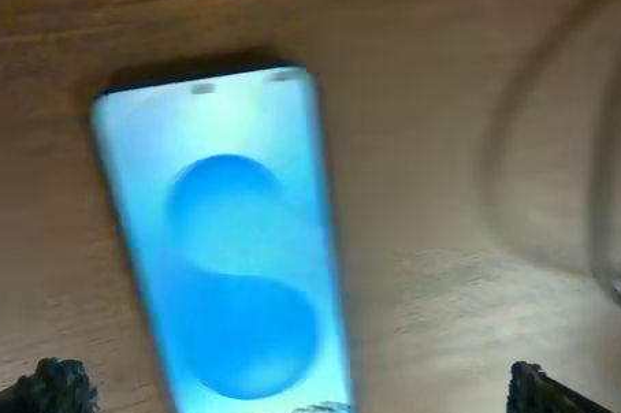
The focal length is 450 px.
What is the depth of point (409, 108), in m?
0.18
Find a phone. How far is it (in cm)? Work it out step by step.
Pixel: (211, 141)
Edges: (137, 280), (333, 250)
Apparent span = sqrt((333 - 137)**2 + (280 - 250)**2) = 198 px
True span ~ 7.5 cm
Depth = focal length * true span / apparent span = 450 * 7.5 / 198 = 17.0 cm
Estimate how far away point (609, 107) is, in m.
0.19
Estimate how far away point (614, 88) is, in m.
0.19
